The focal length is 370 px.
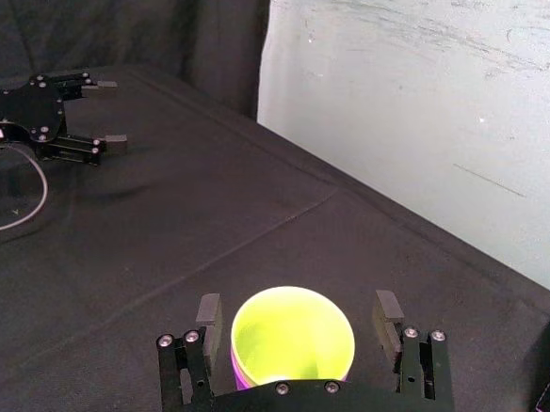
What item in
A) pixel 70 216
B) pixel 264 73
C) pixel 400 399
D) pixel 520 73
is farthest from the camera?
pixel 264 73

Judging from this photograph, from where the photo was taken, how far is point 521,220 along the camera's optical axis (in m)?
0.60

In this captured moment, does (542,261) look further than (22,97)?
Yes

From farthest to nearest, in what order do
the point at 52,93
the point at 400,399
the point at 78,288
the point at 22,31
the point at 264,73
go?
the point at 264,73 > the point at 22,31 > the point at 52,93 > the point at 78,288 > the point at 400,399

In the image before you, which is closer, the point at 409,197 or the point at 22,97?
the point at 22,97

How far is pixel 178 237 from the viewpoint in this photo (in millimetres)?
374

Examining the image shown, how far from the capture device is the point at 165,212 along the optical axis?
0.40 metres

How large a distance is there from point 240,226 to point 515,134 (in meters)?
0.46

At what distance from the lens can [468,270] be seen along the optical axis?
0.37 m

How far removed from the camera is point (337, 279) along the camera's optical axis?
1.140ft

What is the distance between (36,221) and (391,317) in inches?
14.26

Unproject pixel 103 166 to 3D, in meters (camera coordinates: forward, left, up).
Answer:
(0.462, 0.215, 0.049)

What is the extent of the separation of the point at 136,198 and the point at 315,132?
56.0 cm

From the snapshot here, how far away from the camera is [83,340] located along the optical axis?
0.27 meters

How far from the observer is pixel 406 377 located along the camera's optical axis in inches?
5.53

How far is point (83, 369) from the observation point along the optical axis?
0.844 ft

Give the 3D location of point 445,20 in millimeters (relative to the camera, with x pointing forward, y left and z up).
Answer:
(584, -271, 295)

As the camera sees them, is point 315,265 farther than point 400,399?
Yes

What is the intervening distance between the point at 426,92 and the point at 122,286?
58.0cm

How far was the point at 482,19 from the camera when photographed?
545mm

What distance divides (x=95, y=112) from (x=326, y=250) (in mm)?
442

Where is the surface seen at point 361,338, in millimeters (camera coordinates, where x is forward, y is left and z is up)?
(300, -70, -107)

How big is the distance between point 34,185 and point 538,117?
2.209ft
